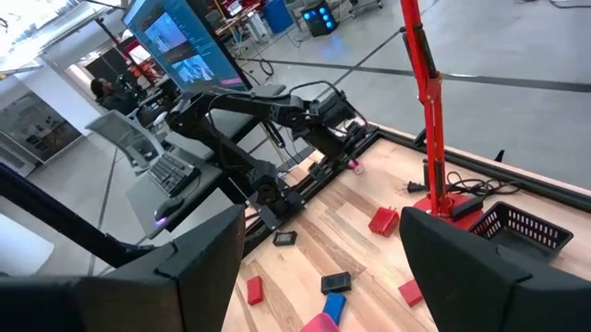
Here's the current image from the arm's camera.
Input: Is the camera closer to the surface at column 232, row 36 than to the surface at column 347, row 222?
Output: No.
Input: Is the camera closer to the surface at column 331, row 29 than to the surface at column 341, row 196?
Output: No.
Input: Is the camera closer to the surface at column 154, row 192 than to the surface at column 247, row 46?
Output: Yes.
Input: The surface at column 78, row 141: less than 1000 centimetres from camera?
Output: Yes.
